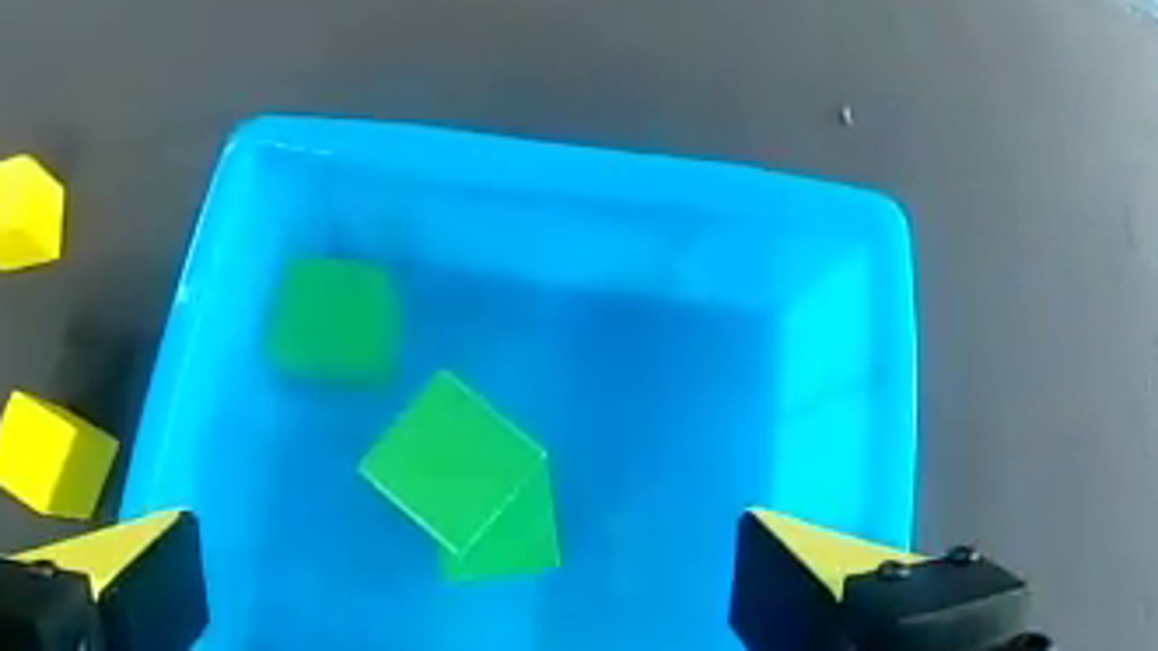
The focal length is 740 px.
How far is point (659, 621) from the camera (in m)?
0.188
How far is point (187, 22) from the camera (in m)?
0.281
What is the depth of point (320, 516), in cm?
20.4
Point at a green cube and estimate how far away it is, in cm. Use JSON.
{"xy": [453, 463], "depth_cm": 14.9}
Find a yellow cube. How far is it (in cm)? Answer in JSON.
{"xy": [47, 460], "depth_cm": 18.8}
